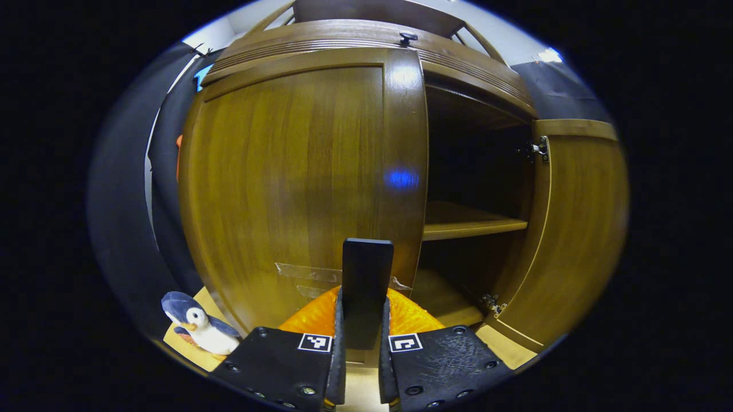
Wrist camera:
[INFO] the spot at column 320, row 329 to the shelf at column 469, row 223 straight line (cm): 23.6
